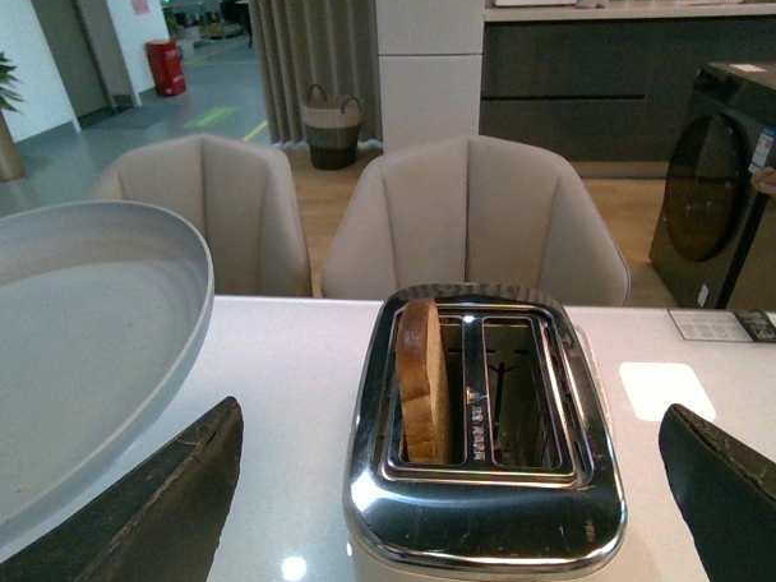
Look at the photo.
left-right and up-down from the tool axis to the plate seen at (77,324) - left: 166 mm, down: 59 mm
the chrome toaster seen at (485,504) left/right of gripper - right
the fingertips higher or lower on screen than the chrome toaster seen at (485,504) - higher
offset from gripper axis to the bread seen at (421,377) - left: 1 mm, down: 112 mm
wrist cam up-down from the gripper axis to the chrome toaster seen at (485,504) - down: 146 mm
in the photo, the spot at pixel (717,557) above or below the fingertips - below
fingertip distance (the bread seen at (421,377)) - 192 mm
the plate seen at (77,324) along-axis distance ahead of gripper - 127 mm
